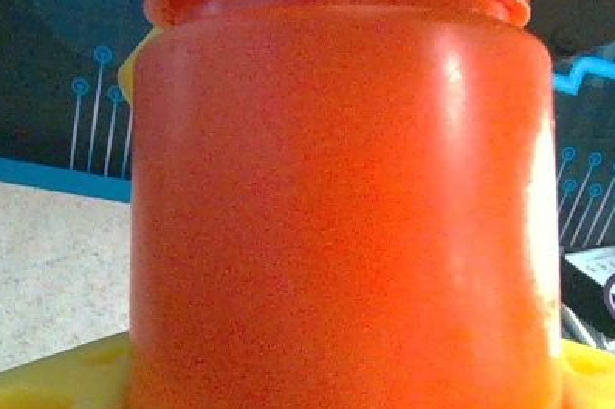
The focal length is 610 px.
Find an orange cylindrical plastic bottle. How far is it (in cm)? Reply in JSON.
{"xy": [346, 247], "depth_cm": 5.3}
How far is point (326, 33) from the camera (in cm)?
5.4
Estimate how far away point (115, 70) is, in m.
0.622
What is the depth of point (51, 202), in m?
0.577
